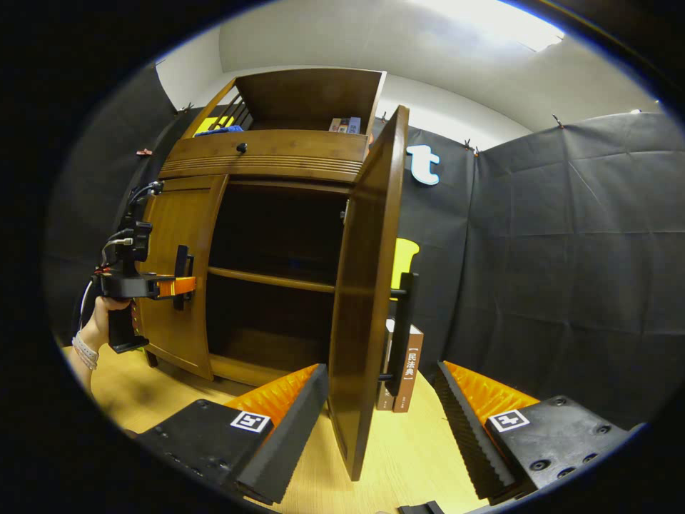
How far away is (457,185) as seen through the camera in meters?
1.086

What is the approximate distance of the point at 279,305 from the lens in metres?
0.780

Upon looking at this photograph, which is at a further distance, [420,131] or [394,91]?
[394,91]

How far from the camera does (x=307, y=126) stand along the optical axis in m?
0.894

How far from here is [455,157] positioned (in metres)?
1.109

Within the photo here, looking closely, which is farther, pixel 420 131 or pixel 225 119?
pixel 420 131

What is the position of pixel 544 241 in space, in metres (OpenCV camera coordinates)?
(0.767, -0.075, 0.622)

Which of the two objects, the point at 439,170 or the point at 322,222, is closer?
the point at 322,222

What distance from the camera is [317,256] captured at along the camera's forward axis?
774 mm

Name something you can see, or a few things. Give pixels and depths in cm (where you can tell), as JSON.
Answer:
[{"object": "long dark bar handle", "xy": [404, 335]}, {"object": "small dark knob", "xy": [242, 148], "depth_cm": 44.1}, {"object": "pale wooden floor", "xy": [394, 457]}]

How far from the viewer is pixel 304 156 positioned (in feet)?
1.490

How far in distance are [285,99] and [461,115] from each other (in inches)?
63.56

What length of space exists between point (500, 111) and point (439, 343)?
276.0 cm

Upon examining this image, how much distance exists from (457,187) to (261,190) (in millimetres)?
1034

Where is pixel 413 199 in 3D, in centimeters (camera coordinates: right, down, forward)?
(34.7, -33.0, 107.0)

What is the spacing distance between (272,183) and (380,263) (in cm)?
40.7

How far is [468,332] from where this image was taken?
924 millimetres

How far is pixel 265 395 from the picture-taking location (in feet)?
0.322
